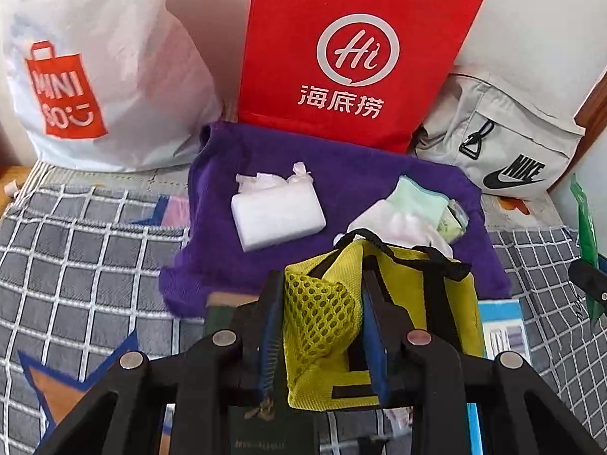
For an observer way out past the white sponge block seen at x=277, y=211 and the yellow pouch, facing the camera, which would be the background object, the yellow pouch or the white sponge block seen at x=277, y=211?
the yellow pouch
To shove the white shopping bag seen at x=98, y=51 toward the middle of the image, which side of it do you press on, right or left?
left
